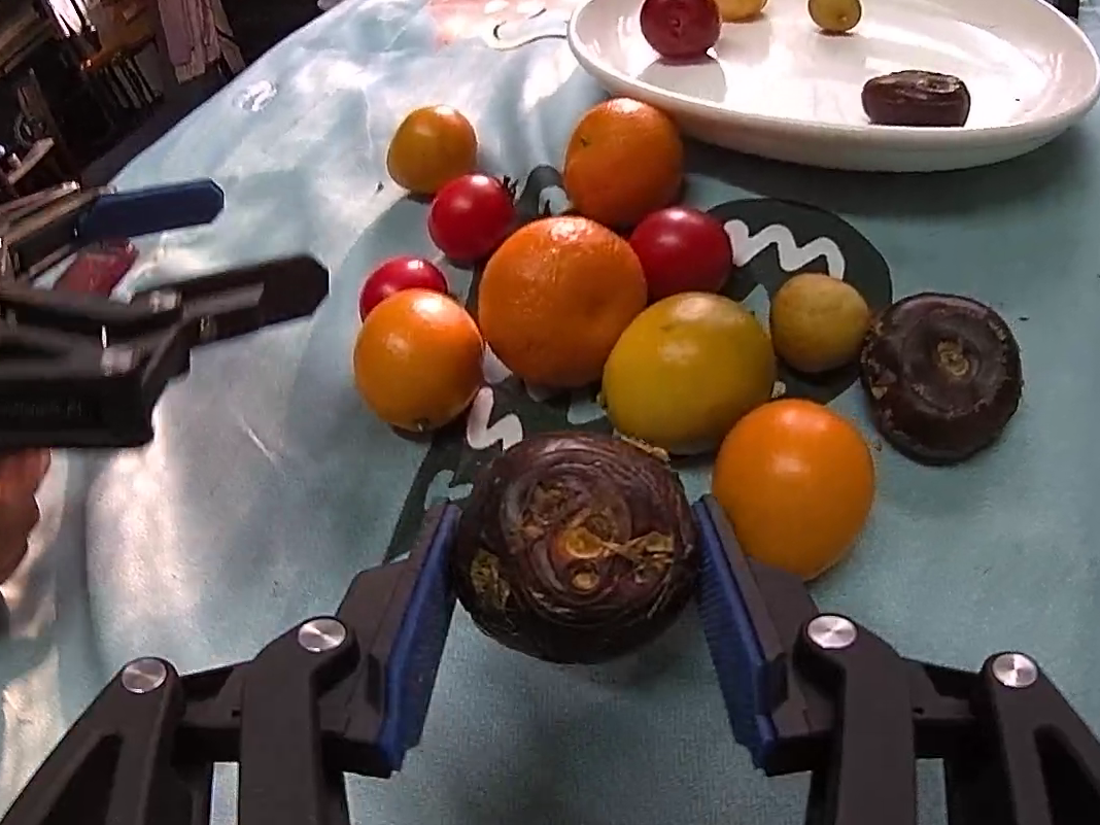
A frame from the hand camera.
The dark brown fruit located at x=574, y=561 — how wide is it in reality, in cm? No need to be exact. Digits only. 4
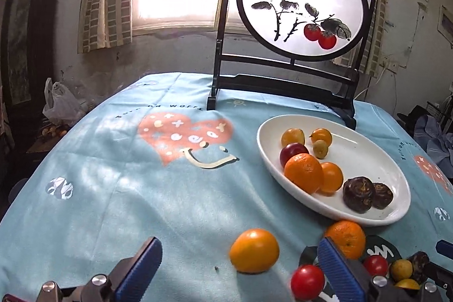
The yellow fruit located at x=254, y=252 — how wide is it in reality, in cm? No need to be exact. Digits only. 4
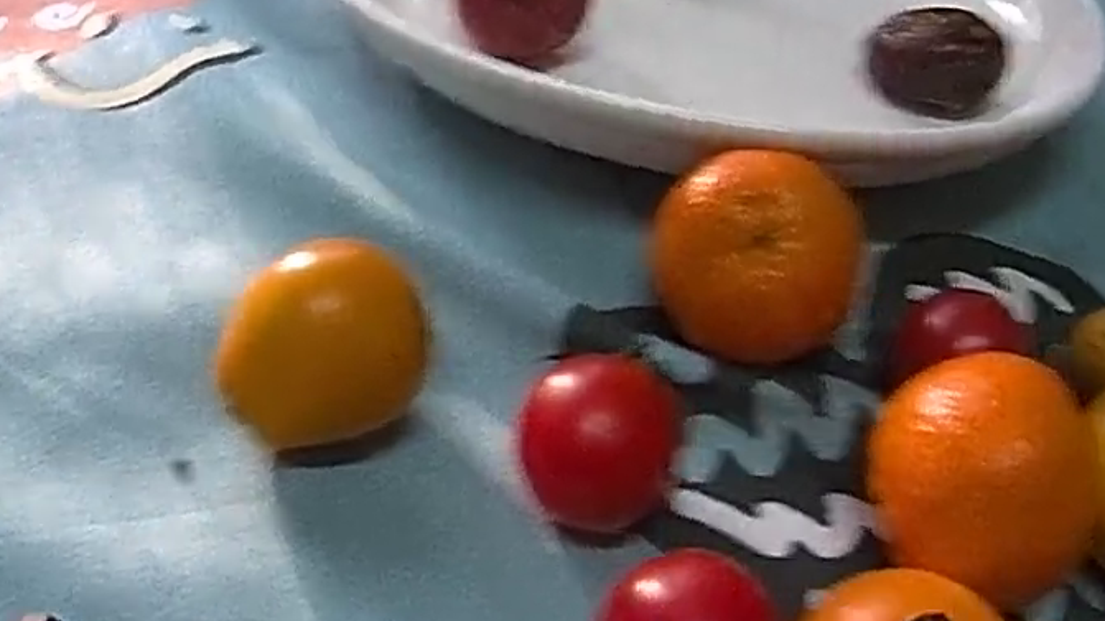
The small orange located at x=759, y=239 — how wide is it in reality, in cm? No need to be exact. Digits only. 4
